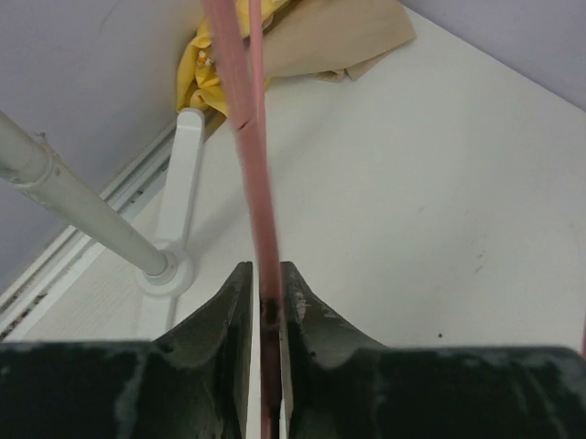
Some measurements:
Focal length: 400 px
point-to-point distance the surface at 124,281–the surface at 308,111 (inches) ... 11
the surface at 573,189 to the surface at 371,28 straight line (inches) ... 12
the surface at 352,95 / the surface at 360,309 distance (inches) ... 10
depth reading for the surface at 371,28 (inches) ... 19
distance camera to the surface at 124,281 (inches) ... 16
viewer distance to the surface at 581,324 (inches) ... 17
the surface at 308,111 distance to camera (inches) ... 19
